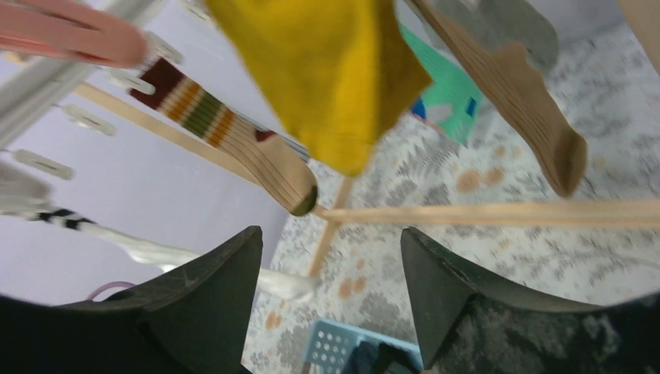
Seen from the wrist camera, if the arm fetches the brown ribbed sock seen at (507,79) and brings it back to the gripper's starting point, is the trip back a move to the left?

yes

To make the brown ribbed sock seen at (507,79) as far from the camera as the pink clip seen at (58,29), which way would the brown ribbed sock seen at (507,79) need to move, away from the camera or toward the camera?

toward the camera

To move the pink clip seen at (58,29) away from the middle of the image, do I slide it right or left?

left

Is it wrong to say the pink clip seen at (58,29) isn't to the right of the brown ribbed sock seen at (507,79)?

no

